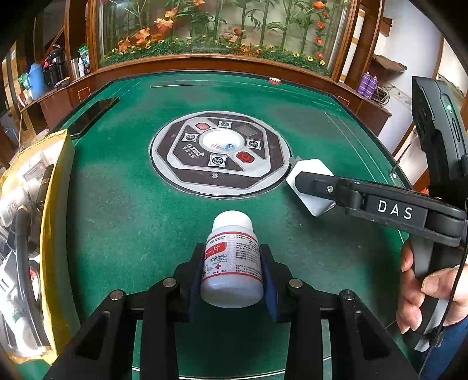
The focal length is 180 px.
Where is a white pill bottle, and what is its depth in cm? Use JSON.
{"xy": [232, 260], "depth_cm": 9.0}
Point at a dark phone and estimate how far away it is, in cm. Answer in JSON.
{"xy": [94, 117], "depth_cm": 25.1}
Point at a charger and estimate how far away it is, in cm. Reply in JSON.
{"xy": [316, 166], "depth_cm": 16.1}
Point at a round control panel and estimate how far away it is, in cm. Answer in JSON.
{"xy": [219, 152], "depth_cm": 21.9}
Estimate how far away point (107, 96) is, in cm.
34.0
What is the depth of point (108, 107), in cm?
28.1
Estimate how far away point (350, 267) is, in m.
0.145
